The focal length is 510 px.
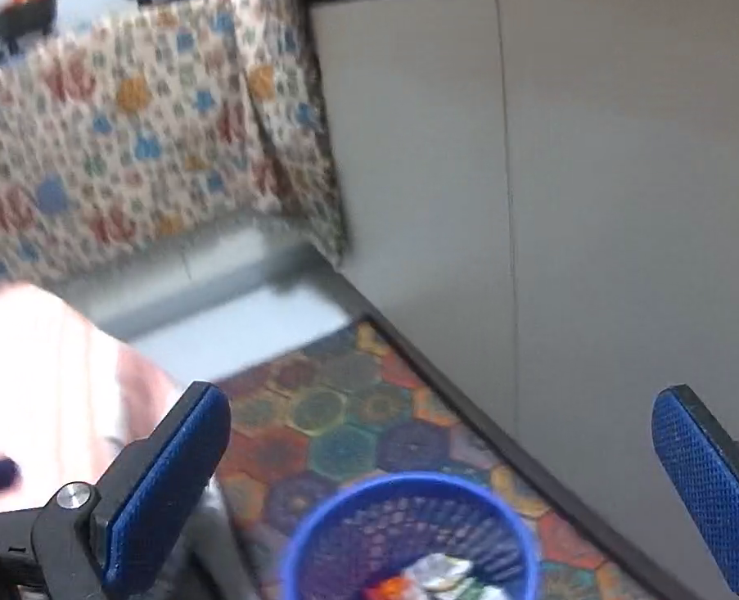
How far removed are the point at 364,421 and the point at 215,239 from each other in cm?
64.3

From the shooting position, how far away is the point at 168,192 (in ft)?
3.776

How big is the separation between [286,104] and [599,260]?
0.755 metres

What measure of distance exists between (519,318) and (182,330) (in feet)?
3.363

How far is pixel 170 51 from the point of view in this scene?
0.994 metres

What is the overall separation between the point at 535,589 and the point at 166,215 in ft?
3.672

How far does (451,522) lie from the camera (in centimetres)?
57.8

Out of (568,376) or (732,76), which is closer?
(732,76)

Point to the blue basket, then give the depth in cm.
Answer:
[408, 587], 58.8 cm

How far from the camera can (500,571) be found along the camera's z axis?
0.544 m

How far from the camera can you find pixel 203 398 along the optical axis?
0.105 meters

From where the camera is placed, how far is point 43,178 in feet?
3.233

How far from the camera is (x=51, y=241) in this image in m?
1.060

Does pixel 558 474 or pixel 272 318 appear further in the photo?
pixel 272 318

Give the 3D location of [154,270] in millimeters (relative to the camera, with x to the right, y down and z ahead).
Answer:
(-571, -65, 1251)

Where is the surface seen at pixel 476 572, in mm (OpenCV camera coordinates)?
(129, 366, 591)

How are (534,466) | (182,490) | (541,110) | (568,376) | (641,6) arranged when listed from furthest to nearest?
(534,466) > (568,376) > (541,110) > (641,6) > (182,490)

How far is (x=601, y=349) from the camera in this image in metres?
0.470
